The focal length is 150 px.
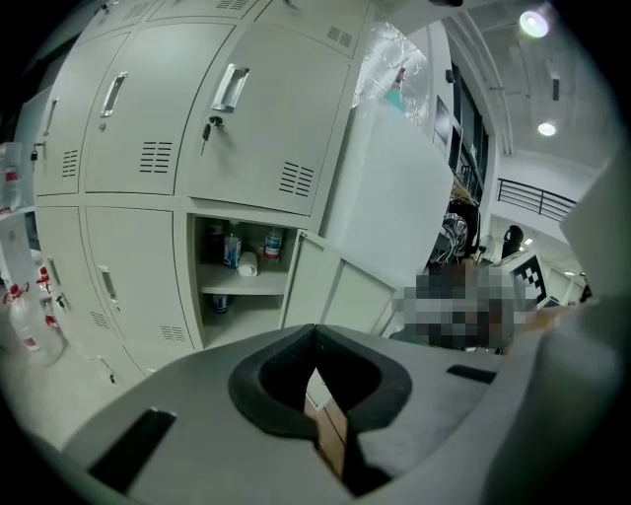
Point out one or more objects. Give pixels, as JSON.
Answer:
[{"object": "pale grey metal locker door", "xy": [314, 280]}]

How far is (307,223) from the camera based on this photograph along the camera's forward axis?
13.52 inches

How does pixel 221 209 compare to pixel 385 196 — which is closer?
pixel 221 209

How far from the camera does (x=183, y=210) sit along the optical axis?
0.753 feet

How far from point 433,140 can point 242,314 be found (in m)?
1.897

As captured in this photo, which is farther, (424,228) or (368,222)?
(424,228)

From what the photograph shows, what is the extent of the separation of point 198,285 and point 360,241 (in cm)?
45.6

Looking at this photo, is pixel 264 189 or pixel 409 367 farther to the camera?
pixel 264 189

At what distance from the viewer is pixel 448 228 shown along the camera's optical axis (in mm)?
692

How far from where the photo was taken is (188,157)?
197mm

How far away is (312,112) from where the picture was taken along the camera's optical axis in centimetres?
24.6

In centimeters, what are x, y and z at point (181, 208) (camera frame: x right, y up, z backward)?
(-25.7, 8.4, -22.7)

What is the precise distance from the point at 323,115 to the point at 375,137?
121 mm

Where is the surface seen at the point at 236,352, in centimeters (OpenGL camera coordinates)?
(-4.0, -5.2, -6.2)

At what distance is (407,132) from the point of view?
28.6 centimetres

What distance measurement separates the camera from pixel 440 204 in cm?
45.5

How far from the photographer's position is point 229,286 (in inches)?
15.73

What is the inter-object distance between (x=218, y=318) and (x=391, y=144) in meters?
0.776
